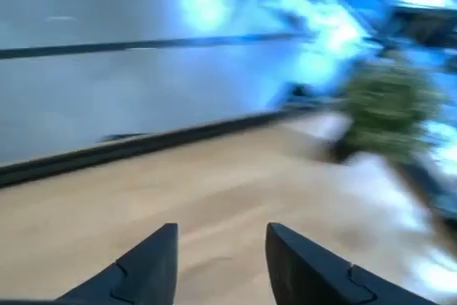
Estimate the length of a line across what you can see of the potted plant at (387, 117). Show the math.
Actual span ≈ 15.4 cm
Edges: (379, 153), (401, 58)
Span in the image = √((401 − 379)² + (153 − 58)²) = 98 px
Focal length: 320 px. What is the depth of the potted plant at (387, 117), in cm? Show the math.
Distance from the camera = focal length × actual span / span in the image = 320 × 15.4 / 98 = 50.3 cm
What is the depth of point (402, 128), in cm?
52.0
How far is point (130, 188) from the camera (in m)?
0.473
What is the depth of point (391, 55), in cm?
52.9
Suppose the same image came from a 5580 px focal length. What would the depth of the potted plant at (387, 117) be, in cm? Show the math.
Distance from the camera = focal length × actual span / span in the image = 5580 × 15.4 / 98 = 876.9 cm
